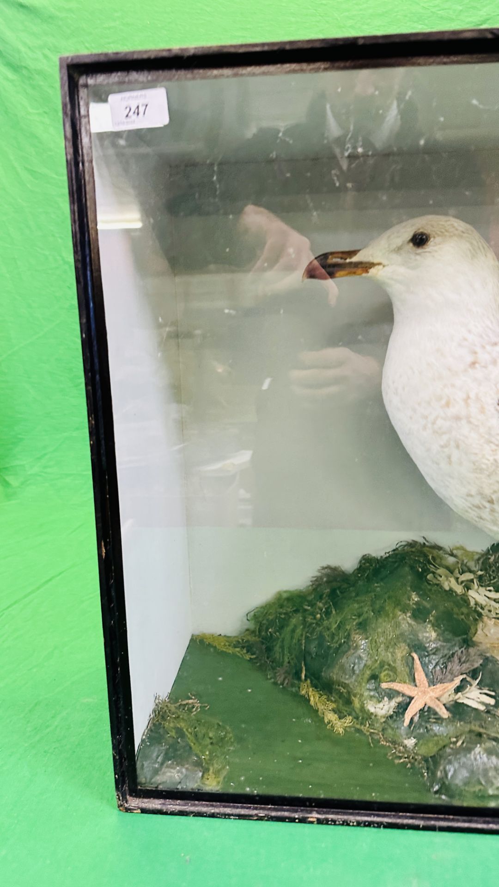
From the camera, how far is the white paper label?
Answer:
47.9 centimetres.
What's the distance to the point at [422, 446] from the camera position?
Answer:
58.3 centimetres.
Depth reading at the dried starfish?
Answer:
58.0 centimetres.
